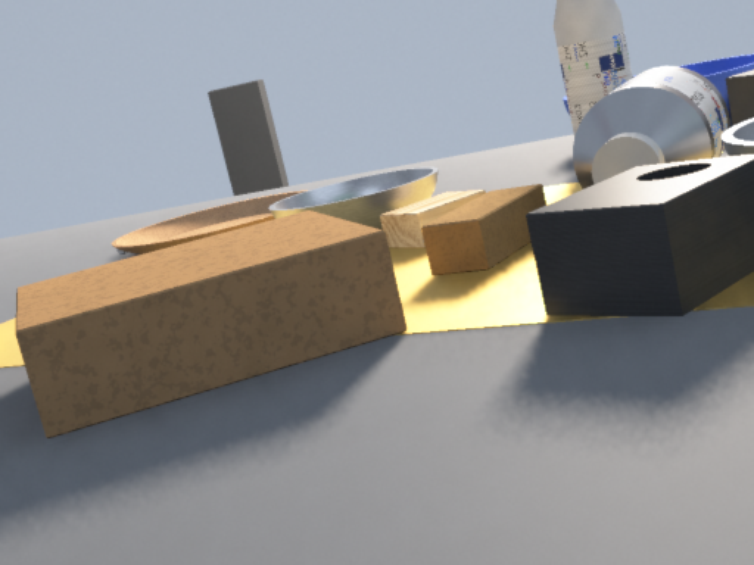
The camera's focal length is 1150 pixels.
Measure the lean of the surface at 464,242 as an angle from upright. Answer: 0°.
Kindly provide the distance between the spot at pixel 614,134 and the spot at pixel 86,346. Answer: 253mm.
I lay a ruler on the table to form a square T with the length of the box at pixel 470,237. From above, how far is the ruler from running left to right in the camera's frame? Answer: 33°.
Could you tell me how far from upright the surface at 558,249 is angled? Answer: 0°.
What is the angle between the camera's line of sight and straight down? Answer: 79°.
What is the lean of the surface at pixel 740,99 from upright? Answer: 0°.
